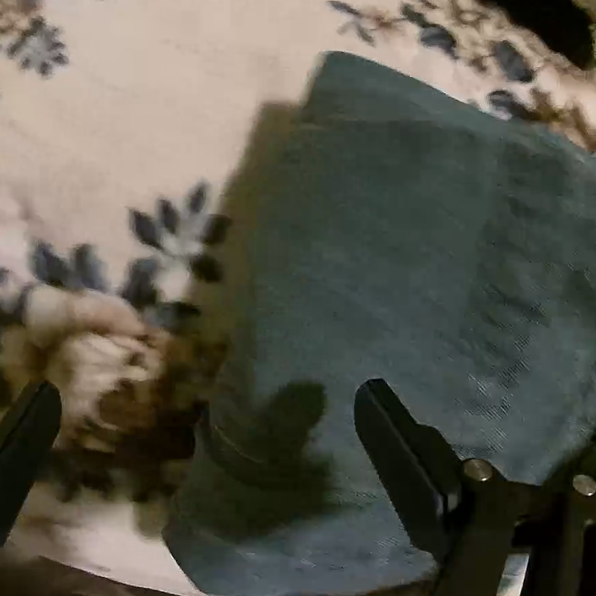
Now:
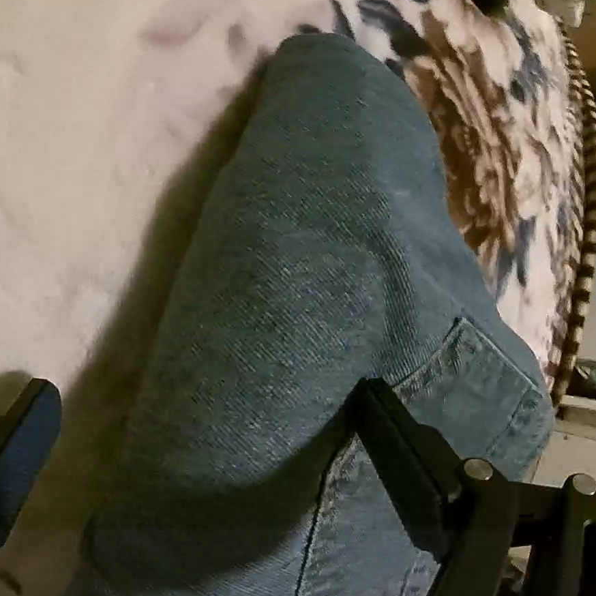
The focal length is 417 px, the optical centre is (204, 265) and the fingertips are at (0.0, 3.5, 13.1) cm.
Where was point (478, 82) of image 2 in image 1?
[582, 131]
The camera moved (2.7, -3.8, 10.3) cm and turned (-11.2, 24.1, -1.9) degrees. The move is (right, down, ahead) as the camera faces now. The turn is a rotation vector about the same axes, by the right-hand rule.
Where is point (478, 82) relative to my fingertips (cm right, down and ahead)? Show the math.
In image 1: (582, 131)
Lens distortion: too large to triangulate
Depth by eye ~ 20.6 cm
Right of the camera ~ 17.6 cm
Down from the camera ~ -11.7 cm
Offset = (right, down, depth) - fingertips = (17.6, -11.7, 20.6) - (0.0, 3.5, 13.1) = (17.6, -15.2, 7.5) cm
Between the fingers? no
